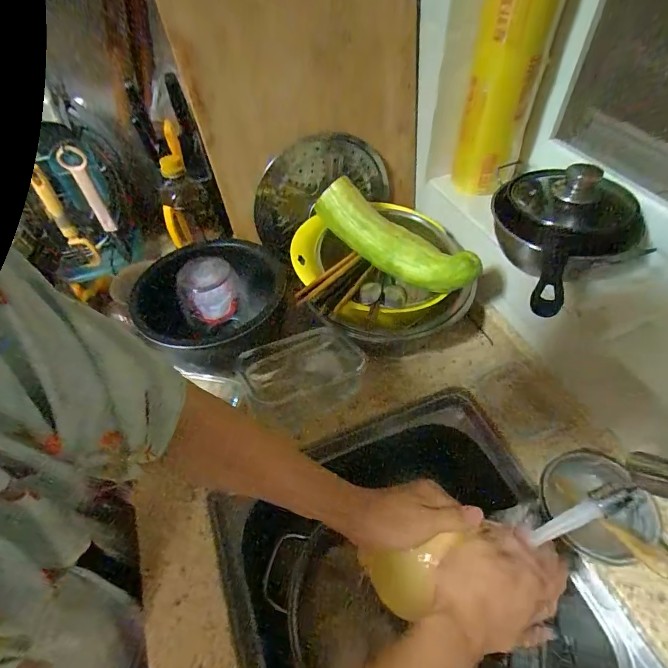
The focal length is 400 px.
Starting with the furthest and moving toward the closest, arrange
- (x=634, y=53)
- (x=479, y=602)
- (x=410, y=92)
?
(x=410, y=92), (x=634, y=53), (x=479, y=602)

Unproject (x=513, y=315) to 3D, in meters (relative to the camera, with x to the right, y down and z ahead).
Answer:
(0.271, -0.028, 0.599)

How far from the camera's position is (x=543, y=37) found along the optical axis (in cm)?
55.0

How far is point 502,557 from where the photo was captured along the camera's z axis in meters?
0.333

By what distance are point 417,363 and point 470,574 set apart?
13.91 inches

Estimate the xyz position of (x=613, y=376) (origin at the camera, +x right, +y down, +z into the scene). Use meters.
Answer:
(0.390, 0.060, 0.552)

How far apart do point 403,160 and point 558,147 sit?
0.279 metres

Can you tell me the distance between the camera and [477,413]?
587mm

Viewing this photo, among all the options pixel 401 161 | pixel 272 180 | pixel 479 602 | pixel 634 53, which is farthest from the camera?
pixel 401 161

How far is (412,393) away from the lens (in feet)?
2.048

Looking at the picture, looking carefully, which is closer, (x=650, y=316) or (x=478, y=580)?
(x=478, y=580)

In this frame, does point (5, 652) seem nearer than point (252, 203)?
Yes

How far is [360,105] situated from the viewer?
0.650m

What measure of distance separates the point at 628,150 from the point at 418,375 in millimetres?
482

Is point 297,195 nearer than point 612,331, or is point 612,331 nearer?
point 612,331

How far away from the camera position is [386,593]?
1.357ft

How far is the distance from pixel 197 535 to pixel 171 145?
58.7 centimetres

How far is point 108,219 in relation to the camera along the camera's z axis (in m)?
0.693

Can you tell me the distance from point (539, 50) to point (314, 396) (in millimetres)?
617

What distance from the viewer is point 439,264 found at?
54.2 cm

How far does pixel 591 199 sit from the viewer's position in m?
0.480

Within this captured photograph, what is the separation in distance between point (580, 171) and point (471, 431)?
371 mm

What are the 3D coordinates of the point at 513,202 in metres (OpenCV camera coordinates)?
(0.238, -0.174, 0.524)
